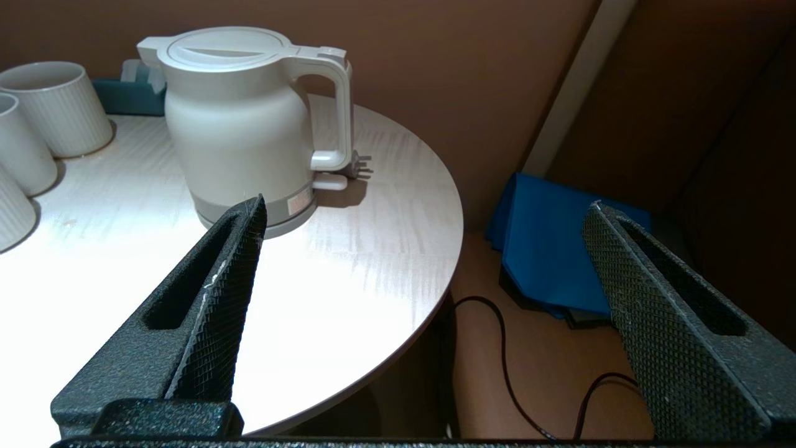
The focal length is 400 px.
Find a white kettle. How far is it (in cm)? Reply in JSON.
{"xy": [242, 121], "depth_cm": 32.9}
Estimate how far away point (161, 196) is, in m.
0.44
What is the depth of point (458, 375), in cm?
64.9
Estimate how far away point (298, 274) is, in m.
0.36
